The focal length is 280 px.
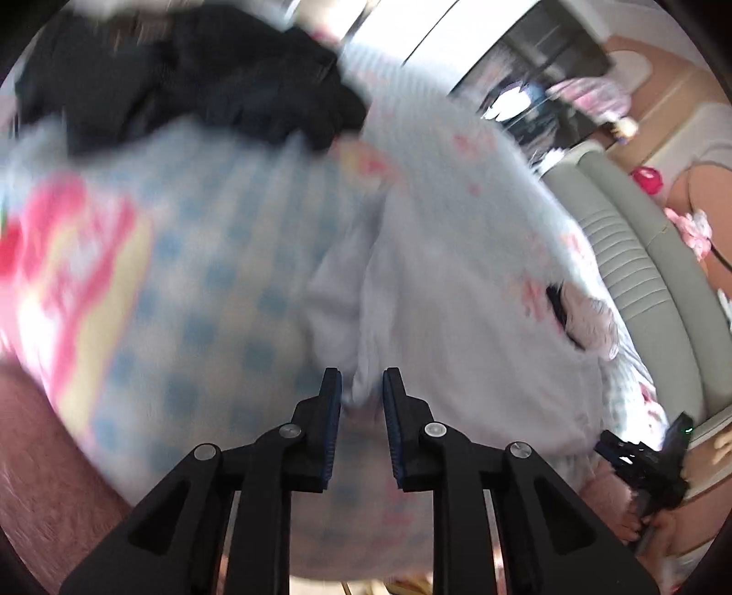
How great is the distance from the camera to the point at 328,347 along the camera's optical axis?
0.141m

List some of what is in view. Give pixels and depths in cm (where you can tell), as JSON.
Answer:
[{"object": "padded grey headboard", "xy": [640, 256]}, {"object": "checked bedding", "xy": [220, 274], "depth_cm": 12.4}, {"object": "pale garment", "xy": [458, 283]}]

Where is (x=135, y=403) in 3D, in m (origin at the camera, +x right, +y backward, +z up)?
(-0.086, -0.079, -0.038)

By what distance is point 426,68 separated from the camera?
1387mm

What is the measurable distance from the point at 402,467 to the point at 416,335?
10.9 cm

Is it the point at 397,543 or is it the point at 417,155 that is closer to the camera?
the point at 397,543

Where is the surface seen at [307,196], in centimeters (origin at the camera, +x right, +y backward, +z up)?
(-3.9, -20.1, 8.2)

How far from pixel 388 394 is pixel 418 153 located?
1.513ft

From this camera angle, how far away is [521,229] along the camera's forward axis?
0.564 metres

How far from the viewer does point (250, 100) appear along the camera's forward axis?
0.177m

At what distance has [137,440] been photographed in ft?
0.241

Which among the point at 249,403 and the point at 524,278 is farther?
the point at 524,278

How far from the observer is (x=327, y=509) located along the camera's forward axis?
10.9cm

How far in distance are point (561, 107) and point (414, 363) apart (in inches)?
96.65

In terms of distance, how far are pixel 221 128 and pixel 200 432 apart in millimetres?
243

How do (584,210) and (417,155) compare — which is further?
(584,210)

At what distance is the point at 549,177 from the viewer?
1.166m

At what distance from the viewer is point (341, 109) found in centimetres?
27.4
